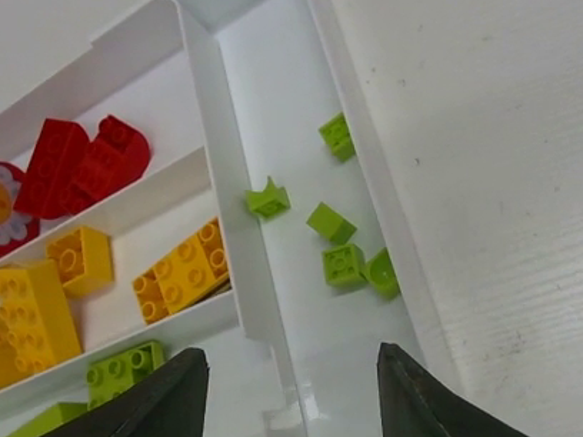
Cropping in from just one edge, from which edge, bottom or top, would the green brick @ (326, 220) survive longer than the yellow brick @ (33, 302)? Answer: bottom
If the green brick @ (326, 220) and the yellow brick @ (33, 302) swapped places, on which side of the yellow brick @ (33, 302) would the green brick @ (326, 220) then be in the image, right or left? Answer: left
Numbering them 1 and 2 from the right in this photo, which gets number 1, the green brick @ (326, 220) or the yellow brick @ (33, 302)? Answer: the green brick
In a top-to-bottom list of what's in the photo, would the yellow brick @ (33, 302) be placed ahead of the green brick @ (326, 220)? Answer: no
